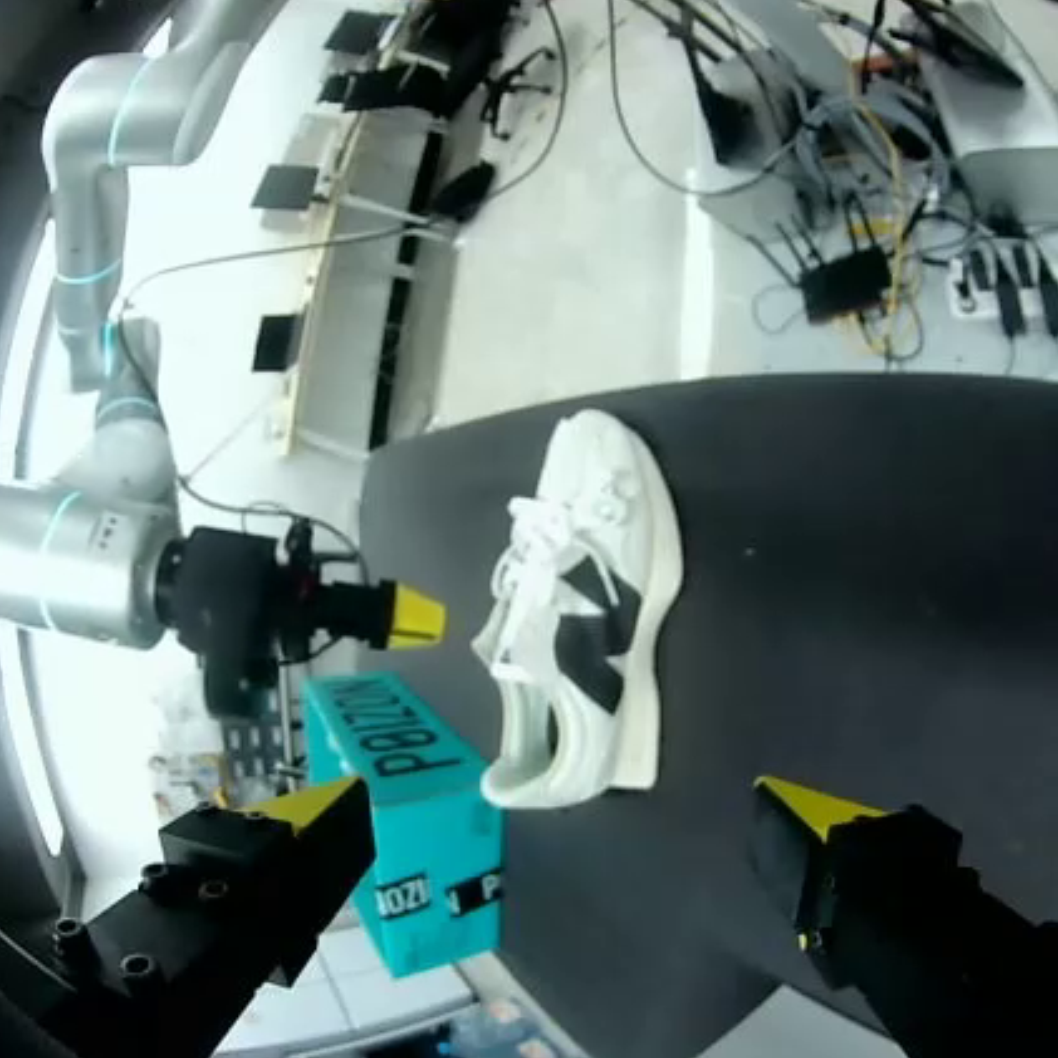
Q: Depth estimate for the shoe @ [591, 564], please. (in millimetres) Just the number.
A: 348
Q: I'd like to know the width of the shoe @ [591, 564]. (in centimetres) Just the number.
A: 11.3
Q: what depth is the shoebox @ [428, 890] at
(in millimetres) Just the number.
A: 521
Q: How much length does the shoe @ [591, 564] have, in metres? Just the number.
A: 0.279
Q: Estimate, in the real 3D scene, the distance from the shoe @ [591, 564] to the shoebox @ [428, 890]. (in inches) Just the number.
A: 17.1
